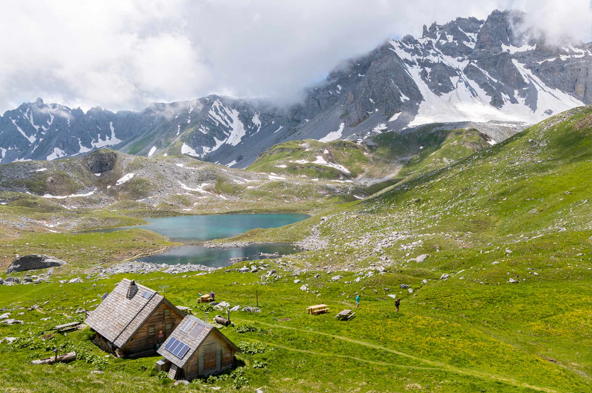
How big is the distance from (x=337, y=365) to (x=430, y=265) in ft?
111

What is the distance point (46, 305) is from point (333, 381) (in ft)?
125

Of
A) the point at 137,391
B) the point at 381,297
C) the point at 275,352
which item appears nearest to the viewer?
the point at 137,391

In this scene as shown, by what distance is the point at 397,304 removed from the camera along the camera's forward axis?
34.6 metres

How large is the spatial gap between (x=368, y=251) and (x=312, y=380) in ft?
159

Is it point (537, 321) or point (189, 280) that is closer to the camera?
point (537, 321)

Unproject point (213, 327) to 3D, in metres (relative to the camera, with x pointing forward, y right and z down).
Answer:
(22.20, -5.67, 9.06)

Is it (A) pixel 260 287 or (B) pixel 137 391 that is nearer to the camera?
(B) pixel 137 391

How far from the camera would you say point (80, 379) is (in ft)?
60.6

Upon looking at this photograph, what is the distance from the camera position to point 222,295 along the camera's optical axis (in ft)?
148

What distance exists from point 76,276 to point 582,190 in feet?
311

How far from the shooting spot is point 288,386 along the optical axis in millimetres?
21219

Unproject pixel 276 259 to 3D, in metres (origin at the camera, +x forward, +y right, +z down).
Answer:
(75.31, -4.68, 14.65)

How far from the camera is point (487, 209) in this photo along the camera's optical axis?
7006 centimetres

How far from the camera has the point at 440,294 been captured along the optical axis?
130 ft

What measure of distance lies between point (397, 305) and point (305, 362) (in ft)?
47.3

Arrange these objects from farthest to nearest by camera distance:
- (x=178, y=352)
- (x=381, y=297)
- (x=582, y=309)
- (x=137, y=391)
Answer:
1. (x=381, y=297)
2. (x=582, y=309)
3. (x=178, y=352)
4. (x=137, y=391)

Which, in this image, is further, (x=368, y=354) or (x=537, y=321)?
(x=537, y=321)

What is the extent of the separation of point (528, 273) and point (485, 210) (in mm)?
33165

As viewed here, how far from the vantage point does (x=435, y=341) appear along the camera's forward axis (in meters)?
28.0

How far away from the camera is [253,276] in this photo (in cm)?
5834

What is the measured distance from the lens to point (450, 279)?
4334cm

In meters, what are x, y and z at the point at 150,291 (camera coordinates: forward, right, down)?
(27.14, -12.25, 7.98)
